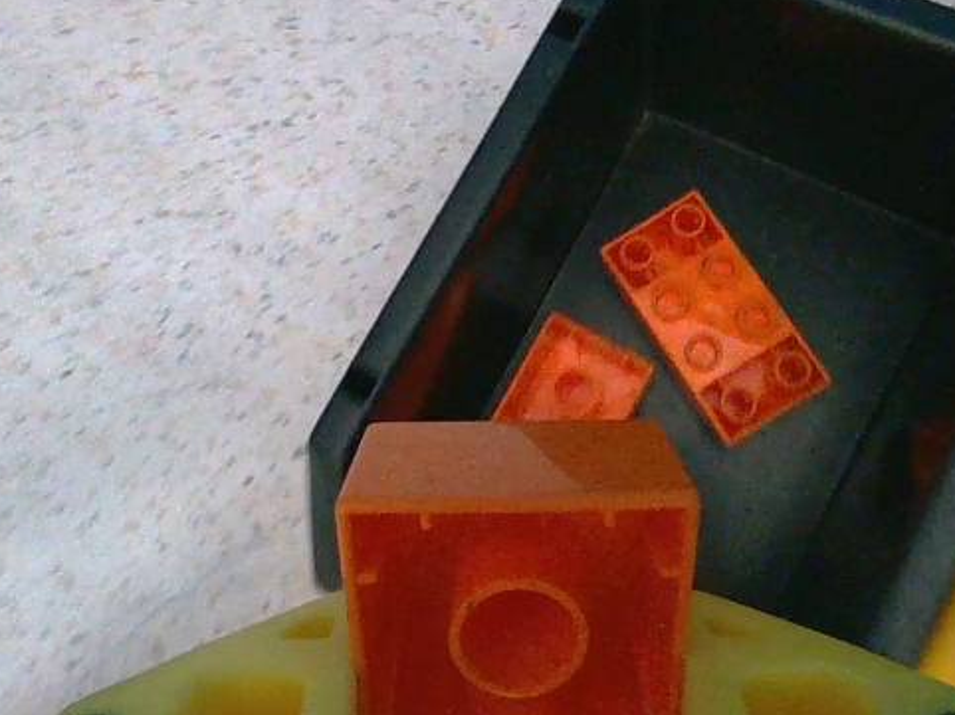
The orange brick at (575, 375) is the target. Which way does the long orange lego at (726, 331) have to move in the image to reach it, right or left?
a) right
b) left
b)

Does the long orange lego at (726, 331) measure less than 6 cm in width?
a) No
b) Yes
b)

